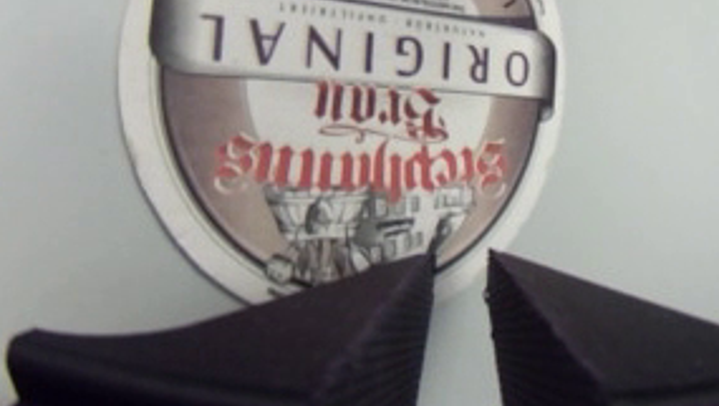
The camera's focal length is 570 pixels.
From the viewpoint of this photo, the point at column 475, row 36 is 123mm away.
Measured from the camera, the closer of the point at column 508, row 177 and the point at column 124, row 31 is the point at column 124, row 31.
The point at column 276, row 139 is at a depth of 107mm.
Of the point at column 447, row 253 and the point at column 160, row 218, the shallower in depth is the point at column 160, row 218.
Relative to the camera, the point at column 3, row 89 sits at a depth of 84mm.
